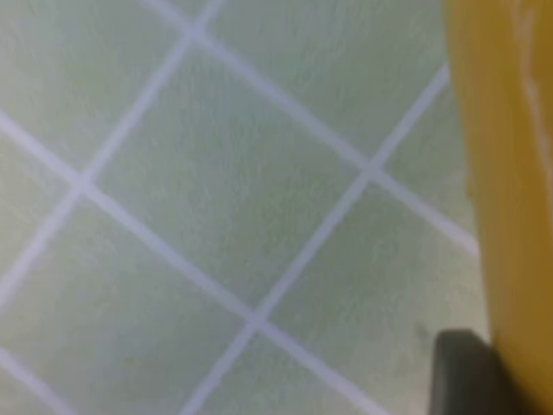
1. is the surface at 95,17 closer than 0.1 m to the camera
No
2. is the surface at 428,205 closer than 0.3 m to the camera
Yes
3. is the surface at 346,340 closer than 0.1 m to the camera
No
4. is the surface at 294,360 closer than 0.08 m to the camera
No
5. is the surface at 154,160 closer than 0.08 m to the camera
No
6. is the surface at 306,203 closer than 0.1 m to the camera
No
